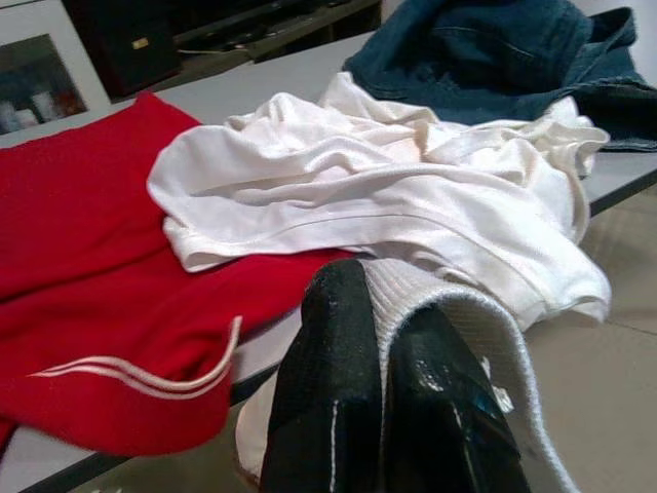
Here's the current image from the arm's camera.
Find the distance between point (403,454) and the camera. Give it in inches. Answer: 2 inches
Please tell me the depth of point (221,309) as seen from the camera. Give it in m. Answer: 0.24 meters
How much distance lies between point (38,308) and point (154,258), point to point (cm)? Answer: 8 centimeters
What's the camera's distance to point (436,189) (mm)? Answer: 276 millimeters
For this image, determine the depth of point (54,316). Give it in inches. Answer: 11 inches
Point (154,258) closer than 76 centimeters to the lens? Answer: yes
